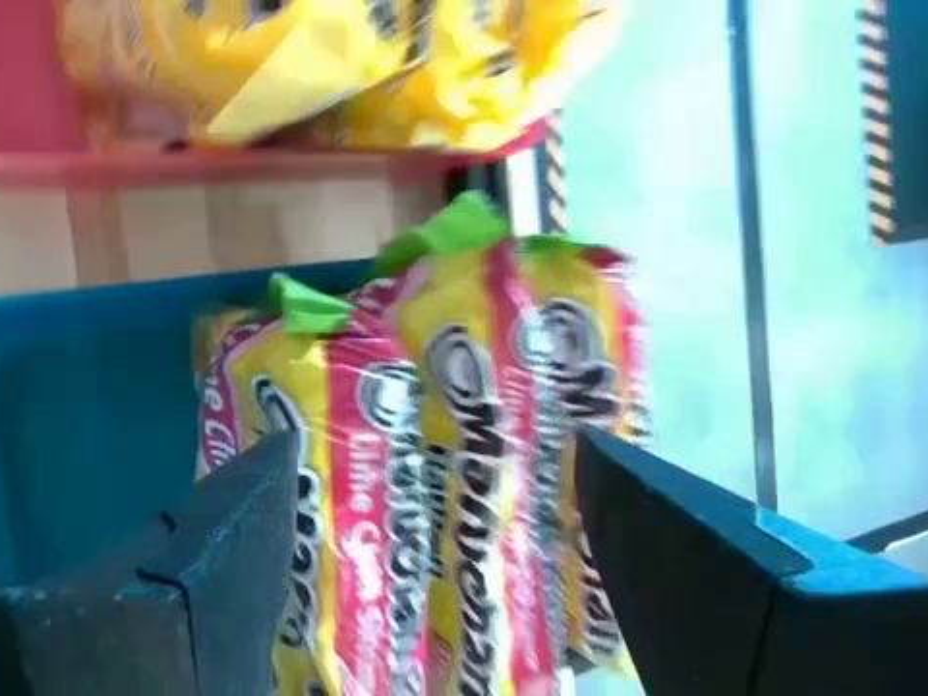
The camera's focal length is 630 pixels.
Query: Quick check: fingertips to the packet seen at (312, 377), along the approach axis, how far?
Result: The packet seen at (312, 377) is 24 mm ahead.
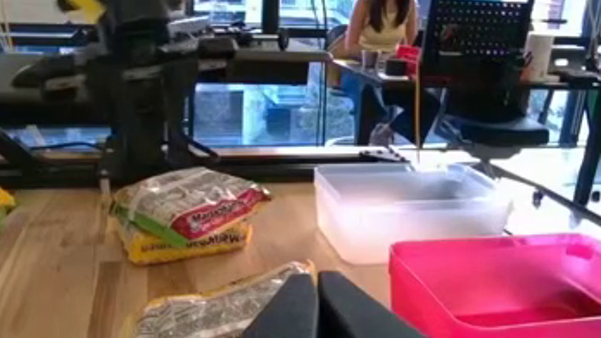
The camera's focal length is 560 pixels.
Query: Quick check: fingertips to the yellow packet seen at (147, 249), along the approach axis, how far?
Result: The yellow packet seen at (147, 249) is 386 mm ahead.
